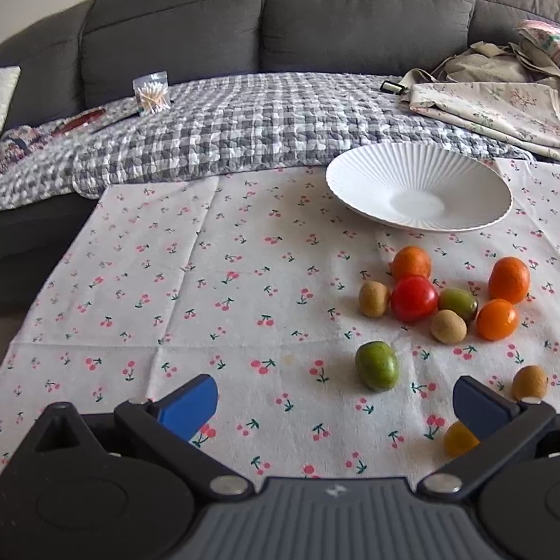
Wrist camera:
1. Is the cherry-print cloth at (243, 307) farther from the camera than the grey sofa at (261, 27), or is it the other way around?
the grey sofa
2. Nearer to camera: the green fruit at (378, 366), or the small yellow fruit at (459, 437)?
the small yellow fruit
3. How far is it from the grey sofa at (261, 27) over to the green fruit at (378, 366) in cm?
100.4 cm
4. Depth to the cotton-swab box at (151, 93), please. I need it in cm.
56.3 cm
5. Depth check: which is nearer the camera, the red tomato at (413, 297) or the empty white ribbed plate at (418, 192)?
the red tomato
